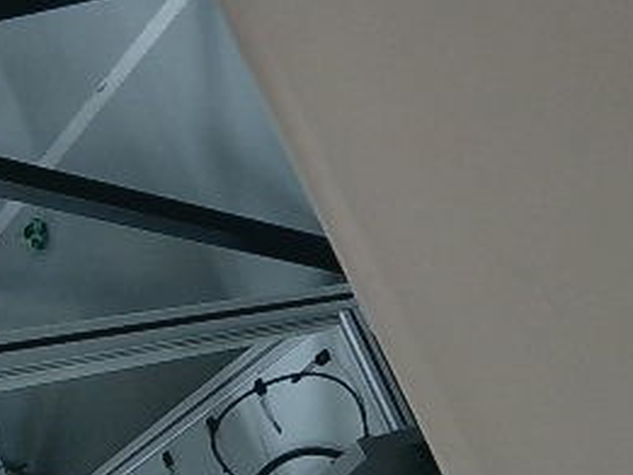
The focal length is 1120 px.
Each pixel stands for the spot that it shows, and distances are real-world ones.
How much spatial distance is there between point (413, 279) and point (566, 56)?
0.443ft

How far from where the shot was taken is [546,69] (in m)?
0.51

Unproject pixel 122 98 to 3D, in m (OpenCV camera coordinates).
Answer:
(-0.367, -0.264, 2.137)

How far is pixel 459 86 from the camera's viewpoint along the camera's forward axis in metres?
0.54

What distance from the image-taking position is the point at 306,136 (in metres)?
0.61

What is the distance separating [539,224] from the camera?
0.52 meters

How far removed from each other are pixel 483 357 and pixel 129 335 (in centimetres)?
78.5

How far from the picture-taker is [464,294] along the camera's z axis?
1.785 ft

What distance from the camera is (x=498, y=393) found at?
53.2 cm

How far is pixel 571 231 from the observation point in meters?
0.50

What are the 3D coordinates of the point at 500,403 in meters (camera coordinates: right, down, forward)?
(0.088, 0.079, 0.531)

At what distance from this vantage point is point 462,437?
0.55m

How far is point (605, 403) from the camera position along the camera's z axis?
0.49 m

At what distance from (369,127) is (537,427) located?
0.18m

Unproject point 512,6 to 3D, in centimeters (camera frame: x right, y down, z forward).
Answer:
(9.1, -10.7, 52.2)
